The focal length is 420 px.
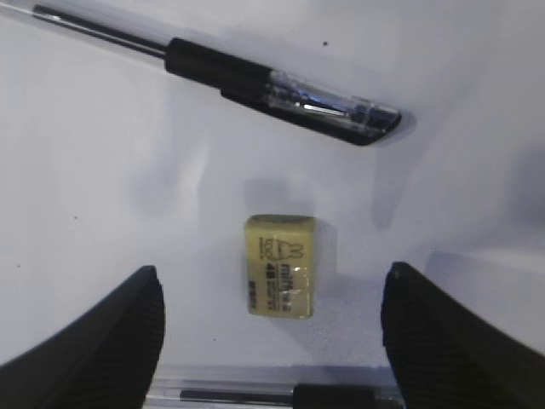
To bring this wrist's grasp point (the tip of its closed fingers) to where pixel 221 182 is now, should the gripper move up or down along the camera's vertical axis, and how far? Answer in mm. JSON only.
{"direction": "up", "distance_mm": 27}

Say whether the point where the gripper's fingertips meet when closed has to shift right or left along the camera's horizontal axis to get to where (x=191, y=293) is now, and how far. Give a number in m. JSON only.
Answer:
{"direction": "left", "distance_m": 0.030}

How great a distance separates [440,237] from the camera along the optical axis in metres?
0.133

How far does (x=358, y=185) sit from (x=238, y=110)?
0.045 metres

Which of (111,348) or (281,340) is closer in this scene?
(111,348)

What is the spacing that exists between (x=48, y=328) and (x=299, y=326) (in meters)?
0.105

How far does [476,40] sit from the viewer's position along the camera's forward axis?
0.114 meters

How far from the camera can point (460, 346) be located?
0.076 meters

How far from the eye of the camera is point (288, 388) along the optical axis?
6.42 inches

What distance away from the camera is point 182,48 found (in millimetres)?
120

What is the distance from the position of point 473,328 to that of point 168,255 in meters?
0.105

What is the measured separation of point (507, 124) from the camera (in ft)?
0.392

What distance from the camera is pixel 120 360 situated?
0.293 ft

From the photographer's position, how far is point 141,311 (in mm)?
101

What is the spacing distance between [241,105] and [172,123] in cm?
2.4

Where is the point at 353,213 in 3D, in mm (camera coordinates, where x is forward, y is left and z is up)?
(136, -26, -8)

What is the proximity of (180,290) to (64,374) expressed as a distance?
0.291ft

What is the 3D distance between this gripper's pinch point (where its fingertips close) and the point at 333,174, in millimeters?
37

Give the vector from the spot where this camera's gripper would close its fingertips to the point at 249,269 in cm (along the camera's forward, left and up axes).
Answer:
(1.4, 0.7, -0.1)

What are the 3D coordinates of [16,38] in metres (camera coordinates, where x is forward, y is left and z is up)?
(0.135, 0.083, 0.048)

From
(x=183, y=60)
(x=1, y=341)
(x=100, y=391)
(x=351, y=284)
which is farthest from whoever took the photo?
(x=1, y=341)

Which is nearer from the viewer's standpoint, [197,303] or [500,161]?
[500,161]

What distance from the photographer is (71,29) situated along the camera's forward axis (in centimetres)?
12.9

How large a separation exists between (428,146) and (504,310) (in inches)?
2.43

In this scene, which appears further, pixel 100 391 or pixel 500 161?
pixel 500 161

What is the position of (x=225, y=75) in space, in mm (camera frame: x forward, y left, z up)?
(120, 14, 32)

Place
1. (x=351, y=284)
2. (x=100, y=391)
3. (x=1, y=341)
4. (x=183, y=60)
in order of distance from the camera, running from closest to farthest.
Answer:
(x=100, y=391), (x=183, y=60), (x=351, y=284), (x=1, y=341)
